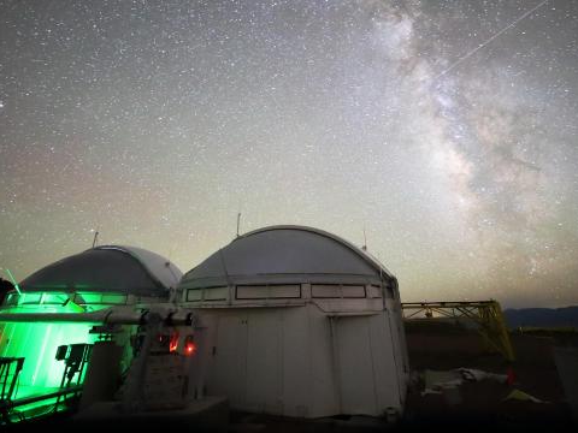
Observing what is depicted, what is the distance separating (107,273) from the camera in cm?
2035

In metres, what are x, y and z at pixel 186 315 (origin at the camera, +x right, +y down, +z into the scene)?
(-3.78, 3.70, 10.82)

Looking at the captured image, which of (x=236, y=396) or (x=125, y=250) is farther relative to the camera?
(x=125, y=250)

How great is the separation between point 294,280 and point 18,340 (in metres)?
13.5

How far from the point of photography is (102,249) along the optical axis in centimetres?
2269

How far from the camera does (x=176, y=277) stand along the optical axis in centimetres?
2445

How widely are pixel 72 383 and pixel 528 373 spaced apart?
28.4 m

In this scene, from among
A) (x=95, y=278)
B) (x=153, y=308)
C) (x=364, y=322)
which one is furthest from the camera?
(x=95, y=278)

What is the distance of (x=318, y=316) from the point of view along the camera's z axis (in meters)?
12.8

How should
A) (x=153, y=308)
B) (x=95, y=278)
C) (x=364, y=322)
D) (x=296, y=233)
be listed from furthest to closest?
1. (x=95, y=278)
2. (x=296, y=233)
3. (x=364, y=322)
4. (x=153, y=308)

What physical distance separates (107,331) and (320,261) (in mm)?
9298

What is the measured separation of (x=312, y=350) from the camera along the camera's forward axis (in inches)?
487

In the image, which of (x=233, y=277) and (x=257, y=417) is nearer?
(x=257, y=417)

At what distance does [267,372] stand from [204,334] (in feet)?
10.9

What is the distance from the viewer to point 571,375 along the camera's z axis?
9677mm

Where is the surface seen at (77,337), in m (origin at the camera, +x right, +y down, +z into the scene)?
(-10.53, 6.10, 14.62)

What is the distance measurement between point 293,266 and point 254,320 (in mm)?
2971

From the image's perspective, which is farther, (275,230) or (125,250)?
(125,250)

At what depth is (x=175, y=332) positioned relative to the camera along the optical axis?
10730mm

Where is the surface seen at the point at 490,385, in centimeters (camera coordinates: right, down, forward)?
(1219, 1033, 1807)

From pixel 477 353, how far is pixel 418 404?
2382 centimetres

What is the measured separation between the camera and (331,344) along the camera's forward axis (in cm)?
1279

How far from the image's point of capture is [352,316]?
13.4 m
